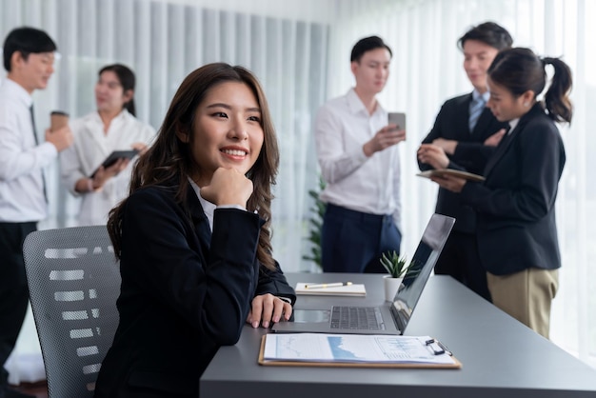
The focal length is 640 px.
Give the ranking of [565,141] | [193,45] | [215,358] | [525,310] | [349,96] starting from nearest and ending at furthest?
[215,358], [525,310], [565,141], [349,96], [193,45]

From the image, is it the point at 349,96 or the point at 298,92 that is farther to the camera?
the point at 298,92

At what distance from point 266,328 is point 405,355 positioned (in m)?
0.40

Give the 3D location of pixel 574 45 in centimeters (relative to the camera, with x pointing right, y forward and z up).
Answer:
(133, 308, 74)

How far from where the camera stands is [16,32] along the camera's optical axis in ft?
11.3

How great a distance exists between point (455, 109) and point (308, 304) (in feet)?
5.69

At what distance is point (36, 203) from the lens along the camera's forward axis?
3.46 meters

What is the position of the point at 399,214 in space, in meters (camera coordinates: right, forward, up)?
(0.58, 3.67, -0.09)

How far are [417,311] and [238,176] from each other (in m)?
0.63

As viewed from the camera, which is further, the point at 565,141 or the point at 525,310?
the point at 565,141

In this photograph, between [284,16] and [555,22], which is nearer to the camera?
[555,22]

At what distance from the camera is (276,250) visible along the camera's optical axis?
4797 mm

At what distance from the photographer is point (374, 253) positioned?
3.48 m

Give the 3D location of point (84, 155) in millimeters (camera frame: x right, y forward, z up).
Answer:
(-1299, 3895, 263)

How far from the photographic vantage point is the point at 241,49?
4633 millimetres

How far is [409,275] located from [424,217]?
256cm

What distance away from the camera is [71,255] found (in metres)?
1.69

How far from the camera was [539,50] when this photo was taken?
10.8 feet

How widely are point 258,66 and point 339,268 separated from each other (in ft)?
6.05

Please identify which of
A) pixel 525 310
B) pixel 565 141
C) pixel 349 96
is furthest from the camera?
pixel 349 96

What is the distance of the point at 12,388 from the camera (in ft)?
12.6

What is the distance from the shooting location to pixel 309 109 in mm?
4809

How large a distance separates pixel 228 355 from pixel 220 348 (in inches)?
2.5
